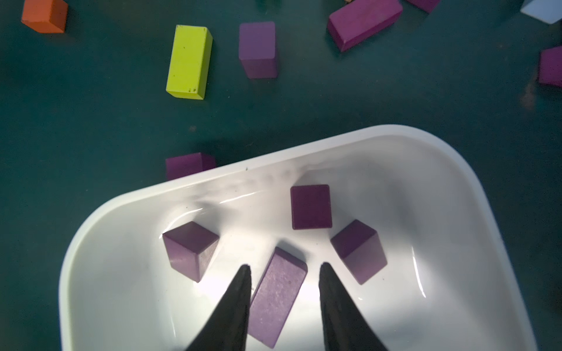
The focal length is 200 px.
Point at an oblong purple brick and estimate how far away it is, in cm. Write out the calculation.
Location: (277, 298)
Edge pixels: (256, 289), (292, 305)
Size in the image = sqrt((292 - 256)^2 + (305 - 289)^2) = 39 px
Actual size: about 3.0 cm
Distance from the camera = focal length * actual size / size in the image = 200 * 3.0 / 39 = 15.4 cm
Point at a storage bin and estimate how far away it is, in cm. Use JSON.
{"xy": [335, 140], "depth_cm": 11.3}
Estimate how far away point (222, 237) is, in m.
0.176
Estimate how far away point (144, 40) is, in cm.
20.4
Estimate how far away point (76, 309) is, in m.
0.119
